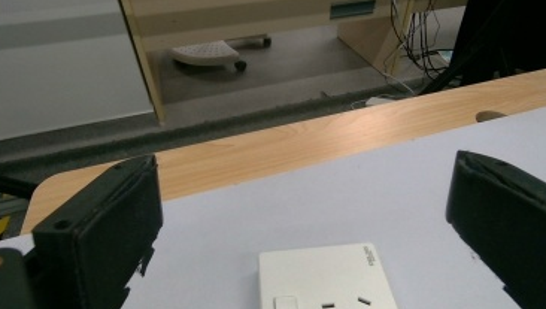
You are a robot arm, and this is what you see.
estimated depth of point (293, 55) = 190.3 centimetres
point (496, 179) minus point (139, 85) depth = -120.5 centimetres
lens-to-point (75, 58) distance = 113.2 centimetres
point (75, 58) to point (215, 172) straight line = 106.6 centimetres
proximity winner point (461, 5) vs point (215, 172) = Point (215, 172)
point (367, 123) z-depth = 41.9 centimetres
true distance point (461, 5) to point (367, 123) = 149.5 centimetres
